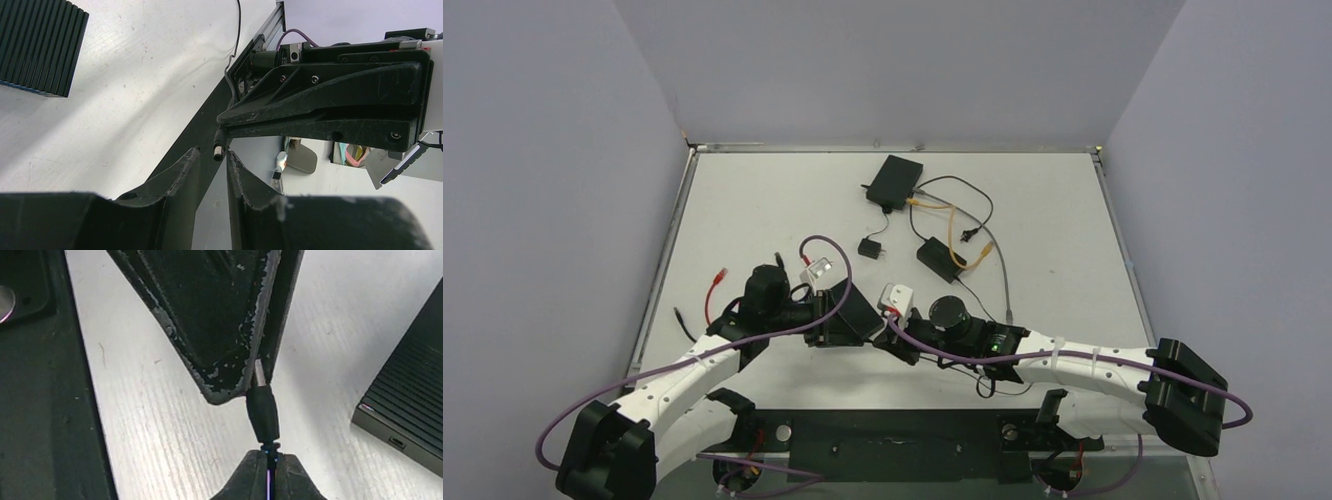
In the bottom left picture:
- Which is farther away in this picture, the spot at (423, 493) or the barrel plug at (261, 409)?
- The spot at (423, 493).
- Which one's nearer, the spot at (376, 316) or the spot at (8, 330)?
- The spot at (376, 316).
- i need the depth for the spot at (352, 485)
A rough figure will do.
- About 10 inches.
- Distance between the spot at (423, 493) and the barrel plug at (261, 409) please
A rough figure will do.
- About 6 inches.
